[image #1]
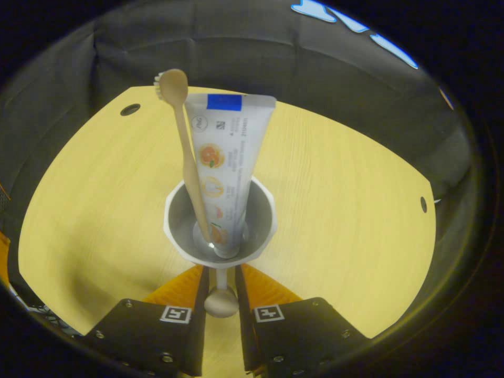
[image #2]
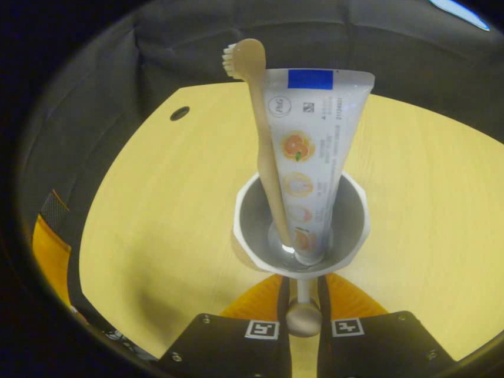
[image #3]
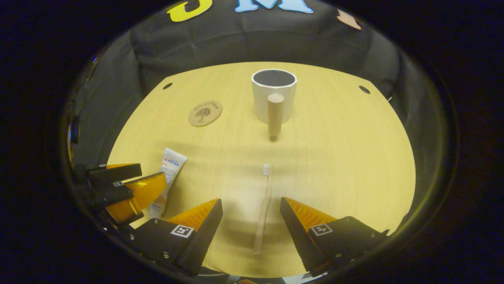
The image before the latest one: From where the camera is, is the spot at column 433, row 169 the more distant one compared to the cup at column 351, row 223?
yep
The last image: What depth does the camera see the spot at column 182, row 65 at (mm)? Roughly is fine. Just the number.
528
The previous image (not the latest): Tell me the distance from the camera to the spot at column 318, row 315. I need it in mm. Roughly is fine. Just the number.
79
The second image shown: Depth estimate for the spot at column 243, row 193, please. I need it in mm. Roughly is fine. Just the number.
109
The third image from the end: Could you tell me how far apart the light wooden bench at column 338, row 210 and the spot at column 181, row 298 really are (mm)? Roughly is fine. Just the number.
253
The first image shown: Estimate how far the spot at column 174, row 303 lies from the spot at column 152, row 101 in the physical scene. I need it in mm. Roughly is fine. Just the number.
456
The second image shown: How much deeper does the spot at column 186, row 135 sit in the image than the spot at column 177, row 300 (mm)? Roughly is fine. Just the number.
143
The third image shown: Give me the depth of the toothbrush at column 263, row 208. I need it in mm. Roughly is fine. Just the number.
177
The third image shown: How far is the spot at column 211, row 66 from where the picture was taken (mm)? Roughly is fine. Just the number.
470
